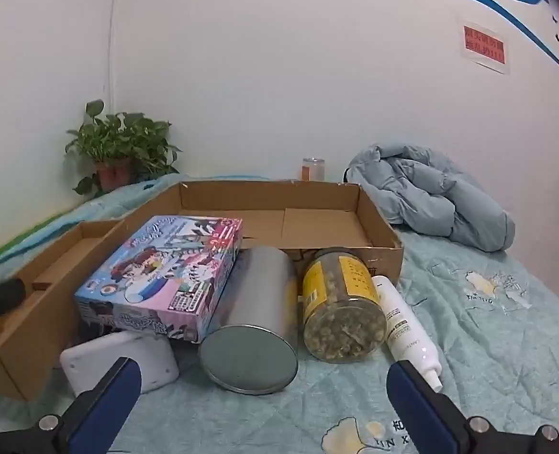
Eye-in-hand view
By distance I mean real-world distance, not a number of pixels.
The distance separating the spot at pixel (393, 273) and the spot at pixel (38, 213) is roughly 105.8 centimeters.
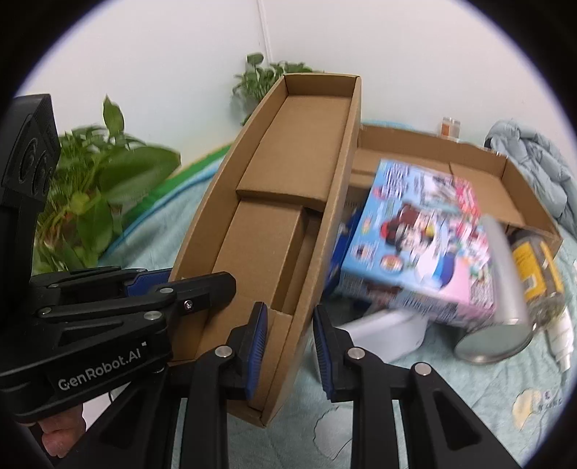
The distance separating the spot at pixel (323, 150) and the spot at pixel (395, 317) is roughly 13.4 centimeters.
